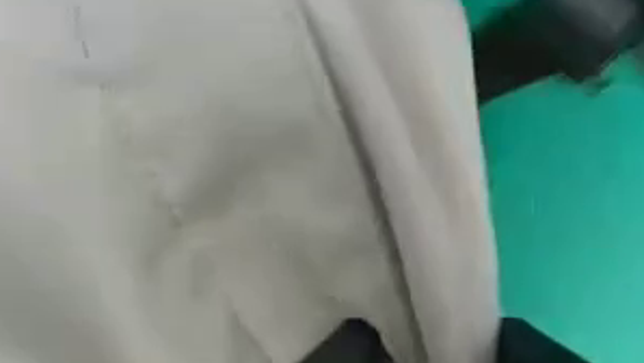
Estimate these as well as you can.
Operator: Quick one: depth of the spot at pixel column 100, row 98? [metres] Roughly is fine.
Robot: 0.18 metres
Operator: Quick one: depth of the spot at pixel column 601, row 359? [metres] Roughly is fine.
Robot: 0.25 metres
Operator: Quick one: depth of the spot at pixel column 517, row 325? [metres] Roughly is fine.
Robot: 0.10 metres
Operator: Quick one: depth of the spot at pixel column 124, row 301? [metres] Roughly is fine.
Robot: 0.17 metres
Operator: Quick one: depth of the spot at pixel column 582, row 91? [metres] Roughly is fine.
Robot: 0.26 metres
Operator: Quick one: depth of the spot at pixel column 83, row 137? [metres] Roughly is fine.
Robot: 0.17 metres
